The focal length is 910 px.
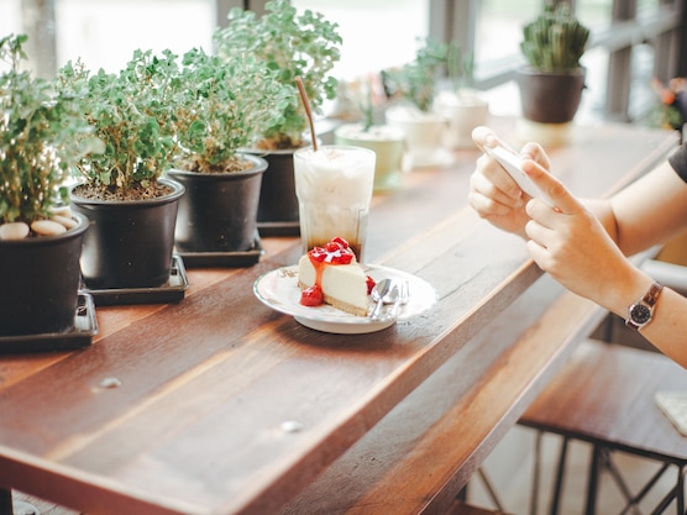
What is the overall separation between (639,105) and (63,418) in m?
5.88

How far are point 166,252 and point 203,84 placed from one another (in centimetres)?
24

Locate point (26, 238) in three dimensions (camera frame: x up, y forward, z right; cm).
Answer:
(2, 105, -37)

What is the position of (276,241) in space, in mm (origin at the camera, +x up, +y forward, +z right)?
(28, 1602, -119)

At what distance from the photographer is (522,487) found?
308 centimetres

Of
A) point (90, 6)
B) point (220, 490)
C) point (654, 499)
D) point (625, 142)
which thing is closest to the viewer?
point (220, 490)

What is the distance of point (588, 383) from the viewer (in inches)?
88.4

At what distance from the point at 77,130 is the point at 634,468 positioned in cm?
263

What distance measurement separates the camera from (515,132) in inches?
99.1

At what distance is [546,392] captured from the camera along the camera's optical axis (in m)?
2.17

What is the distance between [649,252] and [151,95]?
165 centimetres

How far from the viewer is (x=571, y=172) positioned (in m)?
2.16

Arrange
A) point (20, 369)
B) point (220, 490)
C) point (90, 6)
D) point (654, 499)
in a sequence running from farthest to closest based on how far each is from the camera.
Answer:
point (654, 499)
point (90, 6)
point (20, 369)
point (220, 490)

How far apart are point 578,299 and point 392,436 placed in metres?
0.91

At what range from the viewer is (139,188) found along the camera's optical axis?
1.27m

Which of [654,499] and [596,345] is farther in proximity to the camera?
[654,499]

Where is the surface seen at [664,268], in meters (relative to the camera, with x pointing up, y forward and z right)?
(-0.03, 2.65, 0.93)

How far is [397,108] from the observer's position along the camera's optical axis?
92.8 inches

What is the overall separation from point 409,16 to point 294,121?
180 cm

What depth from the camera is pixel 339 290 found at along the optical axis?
1.21 metres

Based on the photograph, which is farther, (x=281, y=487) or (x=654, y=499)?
(x=654, y=499)

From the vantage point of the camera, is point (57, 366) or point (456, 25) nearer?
point (57, 366)

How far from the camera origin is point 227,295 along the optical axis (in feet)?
4.34
